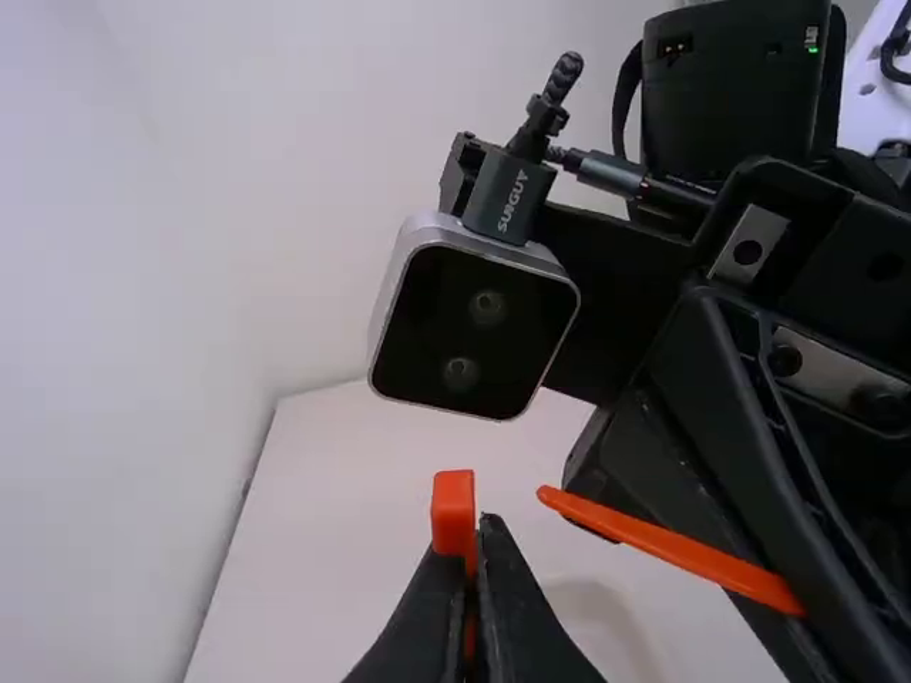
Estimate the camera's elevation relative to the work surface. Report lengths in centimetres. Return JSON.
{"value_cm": 42.9}

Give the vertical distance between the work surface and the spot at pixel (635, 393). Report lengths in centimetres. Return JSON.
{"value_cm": 35.8}

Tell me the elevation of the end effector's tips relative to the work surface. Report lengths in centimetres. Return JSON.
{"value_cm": 35.8}

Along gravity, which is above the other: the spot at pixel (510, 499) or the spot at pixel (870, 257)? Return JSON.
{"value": "spot at pixel (870, 257)"}

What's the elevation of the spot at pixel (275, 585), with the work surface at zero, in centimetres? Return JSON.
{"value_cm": 0.0}

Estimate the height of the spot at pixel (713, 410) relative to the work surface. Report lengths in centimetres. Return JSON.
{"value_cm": 36.6}

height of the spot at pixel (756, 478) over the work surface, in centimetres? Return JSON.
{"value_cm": 36.4}

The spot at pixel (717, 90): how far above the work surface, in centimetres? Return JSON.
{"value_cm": 40.8}

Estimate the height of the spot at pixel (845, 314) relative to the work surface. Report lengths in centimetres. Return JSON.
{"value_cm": 36.5}

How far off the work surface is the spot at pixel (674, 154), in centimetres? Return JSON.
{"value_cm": 39.0}

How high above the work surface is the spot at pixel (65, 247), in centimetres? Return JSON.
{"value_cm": 37.3}

